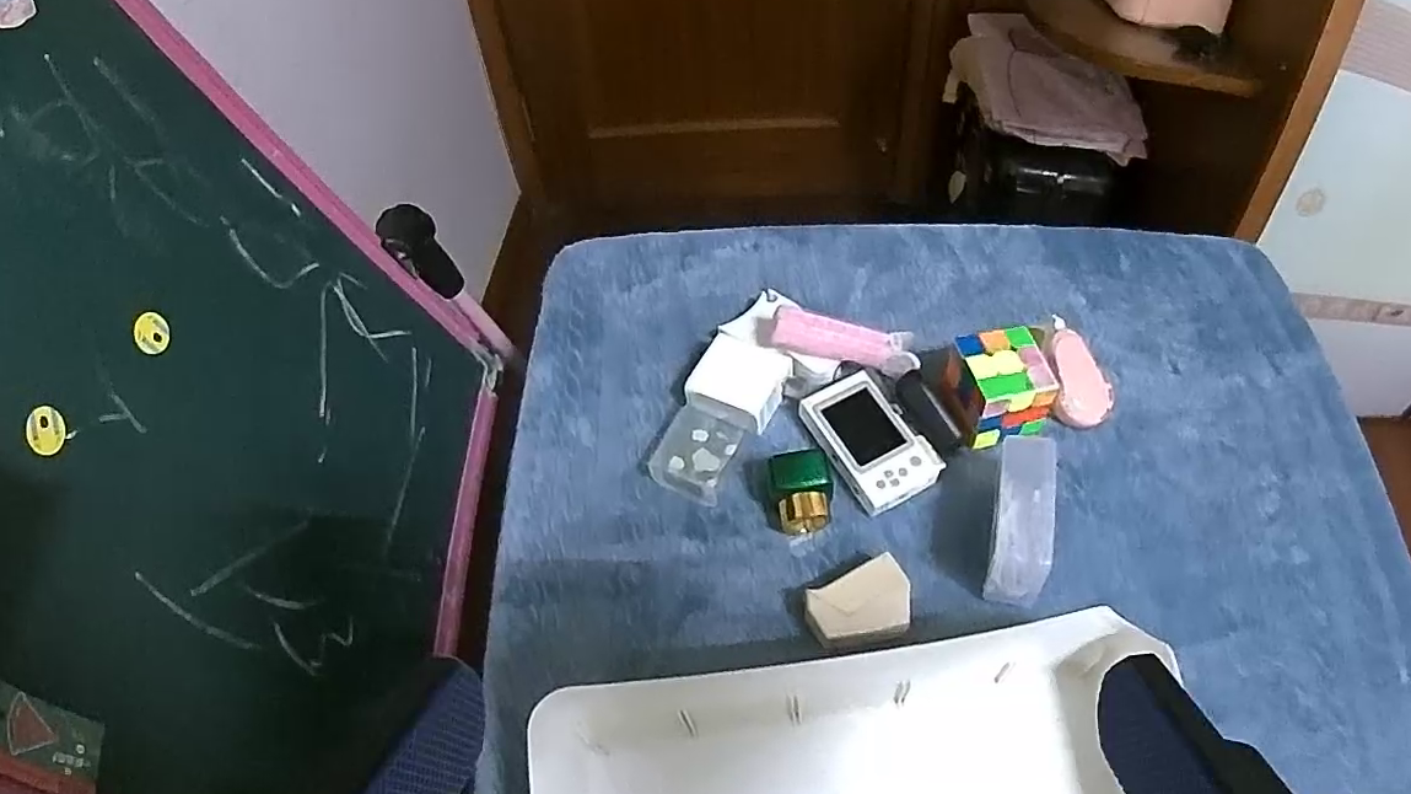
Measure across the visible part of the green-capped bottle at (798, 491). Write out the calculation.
Actual span ≈ 5.0 cm
Endpoints: (797, 451), (801, 535)
Span in the image = √((801 - 797)² + (535 - 451)²) = 84 px
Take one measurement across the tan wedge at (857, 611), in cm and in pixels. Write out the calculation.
Actual span ≈ 6.3 cm
Endpoints: (810, 633), (911, 587)
Span in the image = √((911 - 810)² + (633 - 587)²) = 111 px
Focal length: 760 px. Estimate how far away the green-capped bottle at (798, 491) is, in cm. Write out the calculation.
Distance = focal length · actual span / span in the image = 760 · 5.0 / 84 = 45.2 cm
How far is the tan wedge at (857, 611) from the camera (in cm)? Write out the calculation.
Distance = focal length · actual span / span in the image = 760 · 6.3 / 111 = 43.1 cm
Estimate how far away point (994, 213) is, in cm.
120.6
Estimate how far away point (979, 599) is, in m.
0.438
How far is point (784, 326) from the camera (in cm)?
49.6
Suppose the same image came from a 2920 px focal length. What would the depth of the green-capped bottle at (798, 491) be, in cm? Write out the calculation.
Distance = focal length · actual span / span in the image = 2920 · 5.0 / 84 = 173.8 cm
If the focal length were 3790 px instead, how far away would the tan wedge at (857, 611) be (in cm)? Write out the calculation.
Distance = focal length · actual span / span in the image = 3790 · 6.3 / 111 = 215.1 cm
